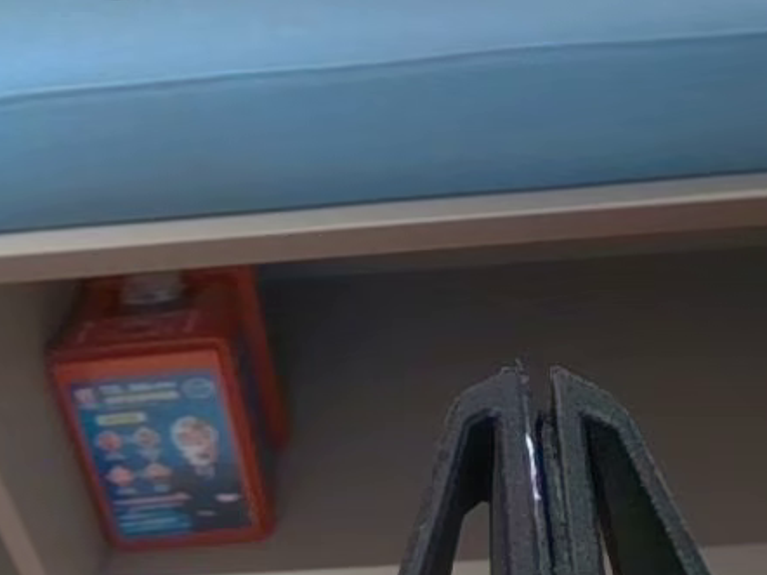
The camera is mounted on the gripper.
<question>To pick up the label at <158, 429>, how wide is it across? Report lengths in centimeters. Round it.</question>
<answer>Something like 12cm.</answer>
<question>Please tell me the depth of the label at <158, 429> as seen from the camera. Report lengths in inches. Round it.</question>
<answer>The camera is 34in from the label at <158, 429>.</answer>
